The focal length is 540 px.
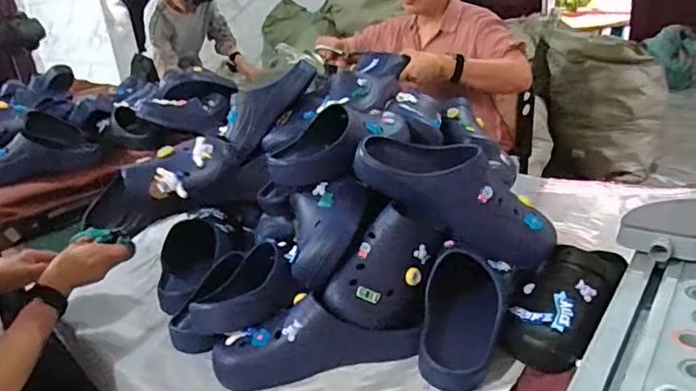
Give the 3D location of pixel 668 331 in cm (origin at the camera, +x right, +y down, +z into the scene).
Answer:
(38.2, 16.2, 64.4)

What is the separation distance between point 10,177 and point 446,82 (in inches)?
47.97

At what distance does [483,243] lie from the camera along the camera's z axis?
2.545ft

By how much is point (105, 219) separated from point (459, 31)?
4.036 feet

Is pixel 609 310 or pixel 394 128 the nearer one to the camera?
pixel 609 310

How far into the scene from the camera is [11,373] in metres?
0.742

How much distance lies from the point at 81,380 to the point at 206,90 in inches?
39.11

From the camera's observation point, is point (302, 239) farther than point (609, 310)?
Yes

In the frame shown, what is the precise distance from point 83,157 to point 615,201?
1.352 m

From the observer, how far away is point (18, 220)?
1.254 m

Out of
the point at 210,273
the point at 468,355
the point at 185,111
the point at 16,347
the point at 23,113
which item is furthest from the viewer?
the point at 185,111

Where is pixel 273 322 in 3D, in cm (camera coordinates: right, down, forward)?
(-10.4, 17.6, 75.0)

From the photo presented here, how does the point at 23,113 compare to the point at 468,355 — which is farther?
the point at 23,113

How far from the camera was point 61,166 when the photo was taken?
4.818 ft

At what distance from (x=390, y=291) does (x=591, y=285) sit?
270 mm

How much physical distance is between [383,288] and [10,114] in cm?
118.6

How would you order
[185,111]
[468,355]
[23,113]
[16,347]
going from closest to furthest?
1. [468,355]
2. [16,347]
3. [23,113]
4. [185,111]

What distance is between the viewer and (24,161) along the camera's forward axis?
141.0 centimetres

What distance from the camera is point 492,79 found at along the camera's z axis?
157.7 centimetres

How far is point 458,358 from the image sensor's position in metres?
0.695

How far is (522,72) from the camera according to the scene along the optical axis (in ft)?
5.230

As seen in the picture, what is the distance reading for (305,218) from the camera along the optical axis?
0.809m

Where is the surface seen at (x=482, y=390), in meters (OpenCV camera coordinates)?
(0.166, 0.240, 0.666)
